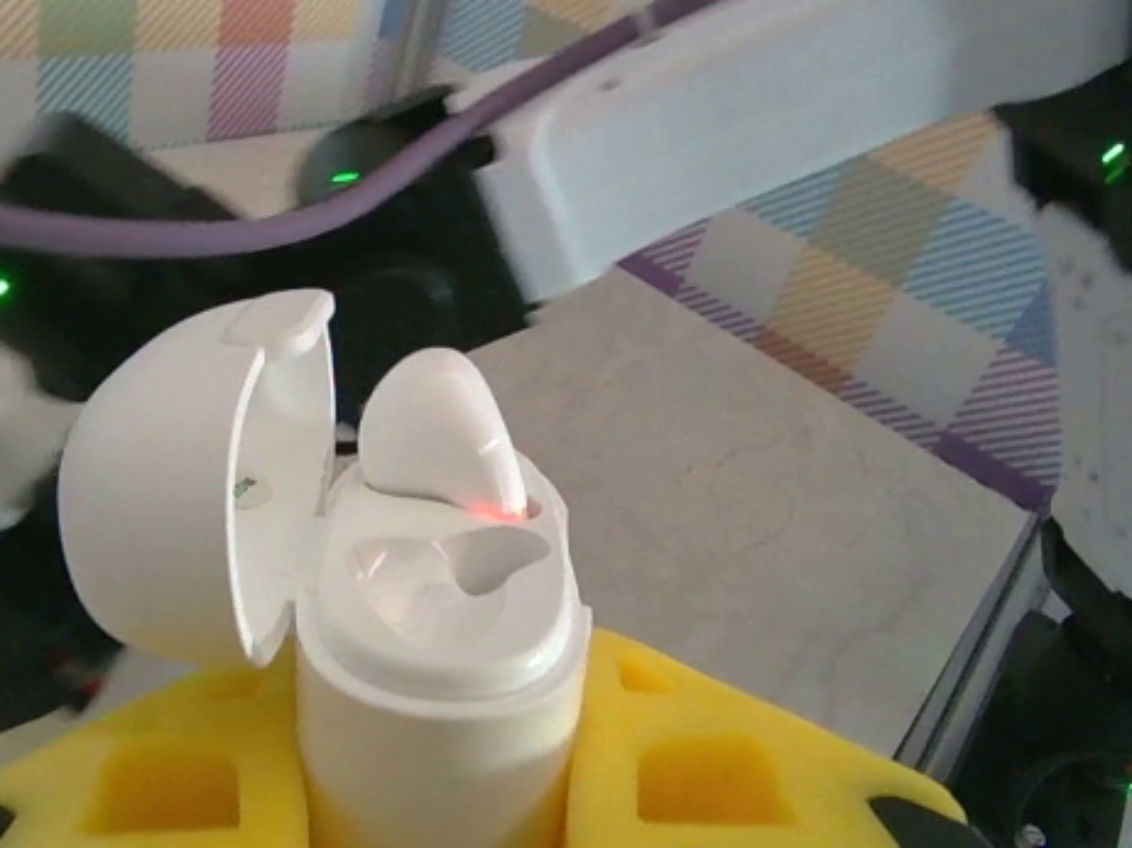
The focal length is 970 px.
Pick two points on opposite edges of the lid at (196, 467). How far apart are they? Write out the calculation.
True size ≈ 2.7 cm
Edge pixels: (196, 317), (196, 660)
Size in pixels = 660 - 317 = 343 px
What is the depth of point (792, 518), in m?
0.620
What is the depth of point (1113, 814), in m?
0.466
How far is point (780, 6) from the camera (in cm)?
25.7
